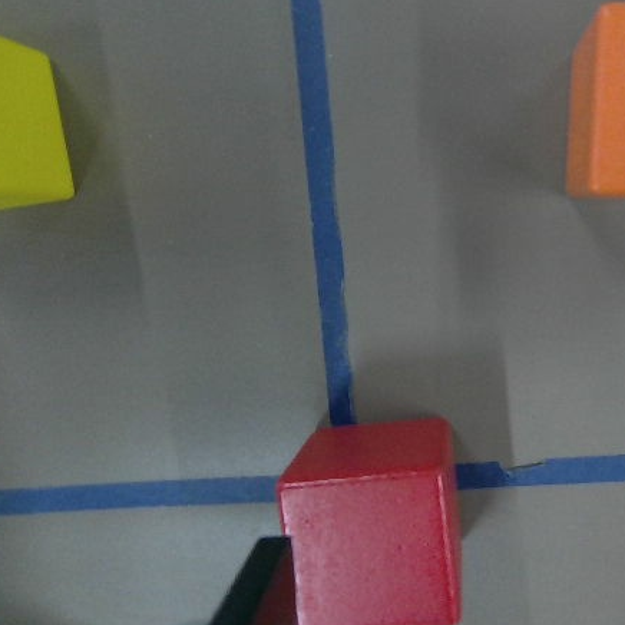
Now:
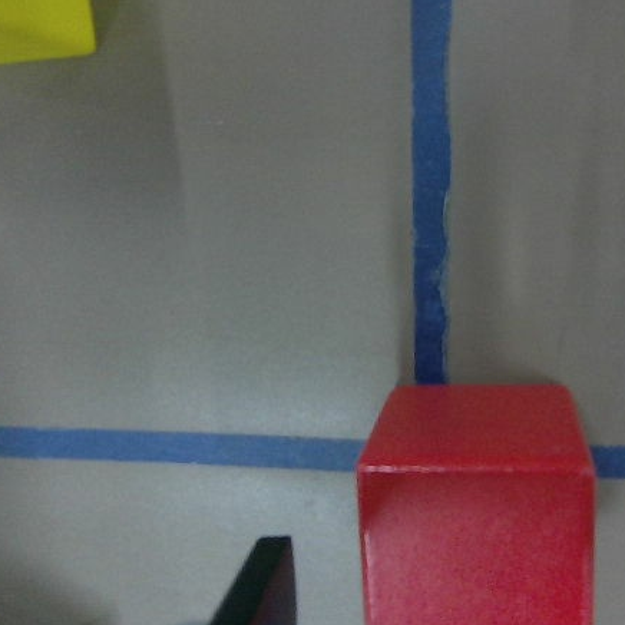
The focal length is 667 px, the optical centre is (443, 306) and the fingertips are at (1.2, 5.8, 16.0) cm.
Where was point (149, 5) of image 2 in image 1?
[113, 161]
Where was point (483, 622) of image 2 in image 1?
[381, 595]
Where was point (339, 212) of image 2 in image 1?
[263, 301]
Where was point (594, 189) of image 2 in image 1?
[449, 271]
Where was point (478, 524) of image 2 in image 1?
[370, 520]
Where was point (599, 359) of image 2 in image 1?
[468, 395]
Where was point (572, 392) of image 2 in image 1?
[451, 422]
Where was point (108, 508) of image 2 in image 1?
[93, 549]
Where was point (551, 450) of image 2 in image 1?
[417, 460]
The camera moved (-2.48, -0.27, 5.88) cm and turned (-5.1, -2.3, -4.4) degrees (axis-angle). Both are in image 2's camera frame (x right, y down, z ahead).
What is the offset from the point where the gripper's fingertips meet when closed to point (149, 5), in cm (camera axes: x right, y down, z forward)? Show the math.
In image 1: (113, 161)
Lens distortion: small
Without the rotation = (113, 161) rotated by (5.1, 2.3, 4.4) degrees = (152, 77)
Parallax in y = 77 - 5 = 72 px
Pixels from centre = 77 - 306 = -229 px
Depth = (focal length · move down - pixels from centre · move ahead) / parallax = (667 · (-0.27) - (-229) · 5.88) / 72 = (-180.09 - (-1346.52)) / 72 = 1166.43 / 72 = 16.2 cm
Right of the camera = (x - centre x) · depth / focal length = (149 - 443) · 16.2 / 667 = -7.1 cm
Down from the camera = (y - centre y) · depth / focal length = (5 - 306) · 16.2 / 667 = -7.3 cm
Offset = (right, down, depth) - fingertips = (-7.1, -7.3, 16.2) - (1.2, 5.8, 16.0) = (-8.3, -13.1, 0.2) cm
Between the fingers? no
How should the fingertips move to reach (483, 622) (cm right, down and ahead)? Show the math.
In image 1: (381, 595)
Lens distortion: small
Without the rotation = (381, 595) rotated by (5.1, 2.3, 4.4) degrees = (391, 522)
Parallax in y = 522 - 622 = -100 px
Pixels from centre = 522 - 306 = 216 px
Depth = (focal length · move down - pixels from centre · move ahead) / parallax = (667 · (-0.27) - 216 · 5.88) / (-100) = (-180.09 - 1270.08) / (-100) = -1450.17 / (-100) = 14.5 cm
Right of the camera = (x - centre x) · depth / focal length = (483 - 443) · 14.5 / 667 = 0.9 cm
Down from the camera = (y - centre y) · depth / focal length = (622 - 306) · 14.5 / 667 = 6.9 cm
Offset = (right, down, depth) - fingertips = (0.9, 6.9, 14.5) - (1.2, 5.8, 16.0) = (-0.3, 1.1, -1.5) cm
Between the fingers? yes
